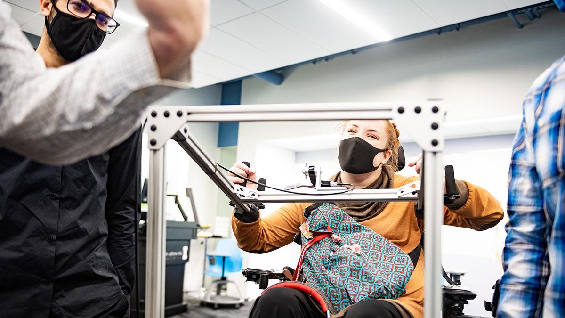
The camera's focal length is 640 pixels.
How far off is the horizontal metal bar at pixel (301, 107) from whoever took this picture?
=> 134.1 centimetres
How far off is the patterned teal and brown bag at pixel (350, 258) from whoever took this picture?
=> 168.5 centimetres
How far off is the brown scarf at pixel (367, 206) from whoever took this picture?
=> 188.9 centimetres
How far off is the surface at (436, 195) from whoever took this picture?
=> 127.4 centimetres
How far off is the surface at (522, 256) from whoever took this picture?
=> 125.0 centimetres
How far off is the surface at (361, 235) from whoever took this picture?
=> 177.6 centimetres
